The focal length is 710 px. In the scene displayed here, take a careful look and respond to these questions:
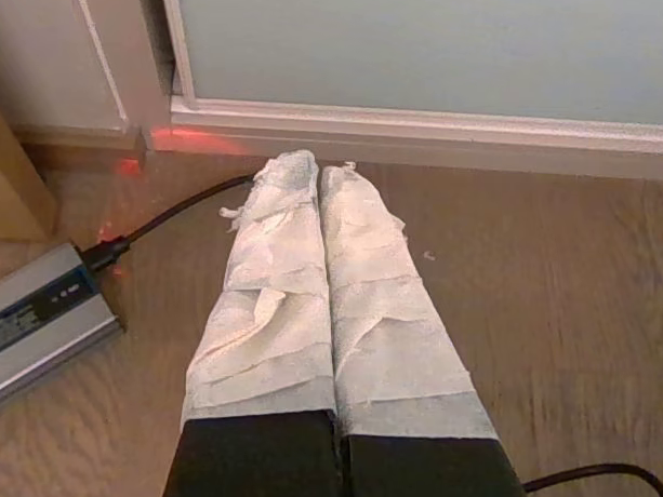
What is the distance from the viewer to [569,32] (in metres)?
0.62

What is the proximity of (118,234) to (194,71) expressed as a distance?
19.9cm

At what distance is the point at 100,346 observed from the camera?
69.4cm

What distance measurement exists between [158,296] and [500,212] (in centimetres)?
38.3

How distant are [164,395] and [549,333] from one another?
1.297 ft

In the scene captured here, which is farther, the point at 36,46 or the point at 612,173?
the point at 612,173

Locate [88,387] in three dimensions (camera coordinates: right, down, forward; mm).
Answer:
(-244, 139, 684)

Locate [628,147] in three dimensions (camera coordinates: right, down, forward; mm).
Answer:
(311, -108, 777)

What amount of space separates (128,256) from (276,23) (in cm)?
29.8

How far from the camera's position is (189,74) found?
676mm

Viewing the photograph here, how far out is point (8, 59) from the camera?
1.982 ft

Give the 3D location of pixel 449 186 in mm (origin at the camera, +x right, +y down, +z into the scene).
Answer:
(129, -71, 804)

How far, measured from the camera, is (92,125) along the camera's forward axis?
2.352 ft

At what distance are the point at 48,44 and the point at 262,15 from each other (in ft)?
0.63

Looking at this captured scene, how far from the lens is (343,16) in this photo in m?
0.60

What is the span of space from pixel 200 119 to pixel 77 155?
0.476ft

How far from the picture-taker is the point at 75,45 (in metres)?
0.59

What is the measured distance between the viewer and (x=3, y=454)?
2.145 feet

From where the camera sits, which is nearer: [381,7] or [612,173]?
[381,7]

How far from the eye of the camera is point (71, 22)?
0.56 m
